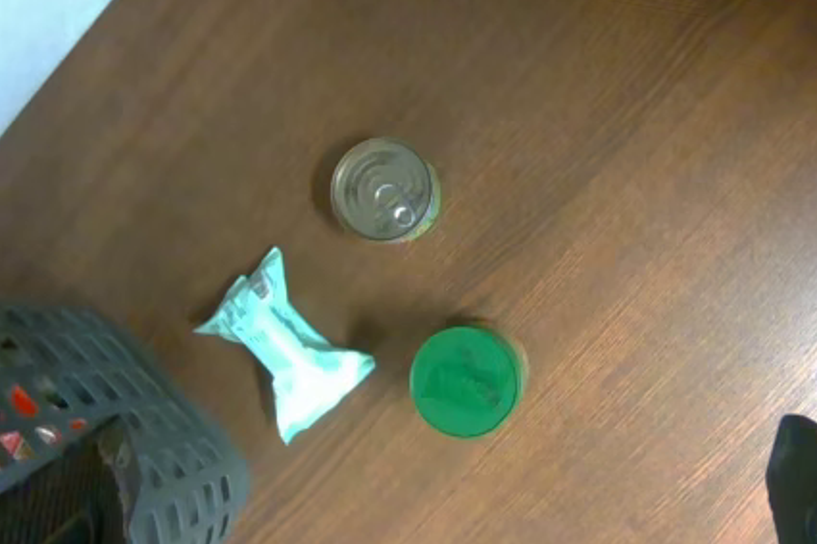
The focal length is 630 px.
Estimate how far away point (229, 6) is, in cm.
52.2
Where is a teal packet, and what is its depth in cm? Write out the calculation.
Position in the image: (318, 371)
Edges: (231, 287), (333, 406)
Span in the image = √((333 − 231)² + (406 − 287)²) = 157 px
True span ≈ 11.6 cm
Distance = focal length × true span / span in the image = 630 × 11.6 / 157 = 46.5 cm
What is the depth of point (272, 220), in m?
0.493
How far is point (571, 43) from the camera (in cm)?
46.7
